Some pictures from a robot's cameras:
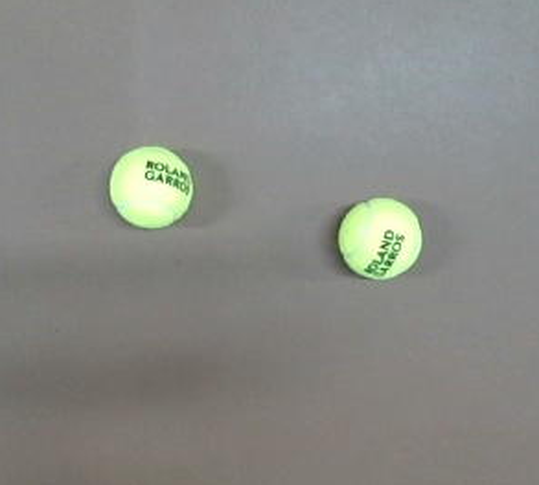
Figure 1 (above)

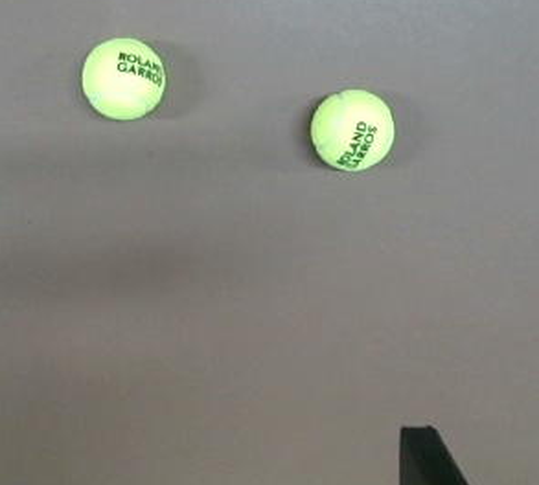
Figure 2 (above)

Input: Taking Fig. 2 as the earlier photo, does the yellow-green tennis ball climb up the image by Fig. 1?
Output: No.
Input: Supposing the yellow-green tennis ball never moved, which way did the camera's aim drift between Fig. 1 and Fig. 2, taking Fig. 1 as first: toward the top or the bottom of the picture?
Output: The bottom.
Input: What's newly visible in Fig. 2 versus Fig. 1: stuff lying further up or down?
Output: Down.
